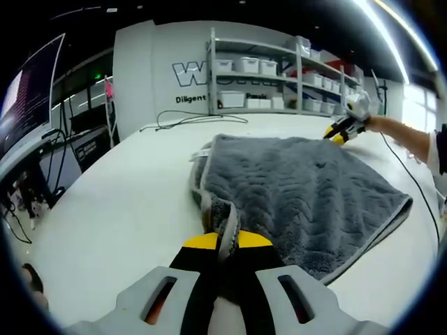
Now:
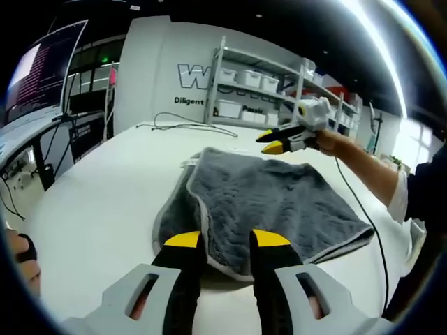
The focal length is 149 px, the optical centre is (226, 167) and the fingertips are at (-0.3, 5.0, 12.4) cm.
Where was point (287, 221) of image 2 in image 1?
[329, 204]
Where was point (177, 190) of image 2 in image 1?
[191, 186]
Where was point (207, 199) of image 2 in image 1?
[229, 191]
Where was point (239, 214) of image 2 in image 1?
[274, 204]
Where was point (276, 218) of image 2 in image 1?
[315, 202]
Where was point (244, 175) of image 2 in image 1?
[267, 158]
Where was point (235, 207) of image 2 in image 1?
[267, 197]
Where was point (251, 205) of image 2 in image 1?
[284, 191]
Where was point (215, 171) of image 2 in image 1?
[232, 158]
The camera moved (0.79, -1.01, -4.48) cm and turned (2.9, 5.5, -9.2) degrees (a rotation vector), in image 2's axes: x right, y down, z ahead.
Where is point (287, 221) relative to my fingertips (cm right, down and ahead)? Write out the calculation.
In image 1: (329, 204)
Lens distortion: too large to triangulate
Estimated depth ≈ 18.0 cm
Right of the camera ≈ 8.3 cm
Down from the camera ≈ 7.4 cm
Offset = (right, down, depth) − fingertips = (8.3, 7.4, 18.0) − (-0.3, 5.0, 12.4) = (8.6, 2.4, 5.6) cm
Would the fingertips close on that exact spot? no
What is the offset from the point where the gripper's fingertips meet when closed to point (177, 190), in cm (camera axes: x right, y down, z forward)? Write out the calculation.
In image 1: (191, 186)
Lens distortion: small
Without the rotation = (191, 186) rotated by (-2.9, -5.5, 9.2) degrees = (172, 187)
Disparity in x = 172 − 177 = -5 px, too small to triangulate
Estimated depth ≈ 22.5 cm
Right of the camera ≈ -7.7 cm
Down from the camera ≈ 3.7 cm
Offset = (right, down, depth) − fingertips = (-7.7, 3.7, 22.5) − (-0.3, 5.0, 12.4) = (-7.4, -1.3, 10.1) cm
Would the fingertips close on that exact spot? no
